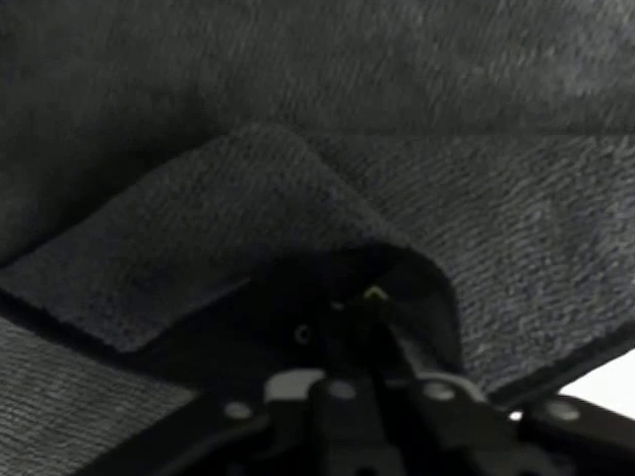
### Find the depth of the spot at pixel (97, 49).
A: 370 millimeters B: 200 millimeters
B

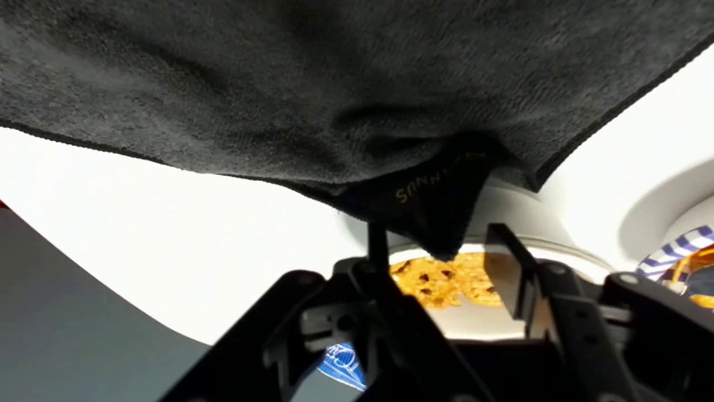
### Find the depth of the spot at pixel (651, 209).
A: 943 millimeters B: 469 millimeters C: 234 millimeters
C

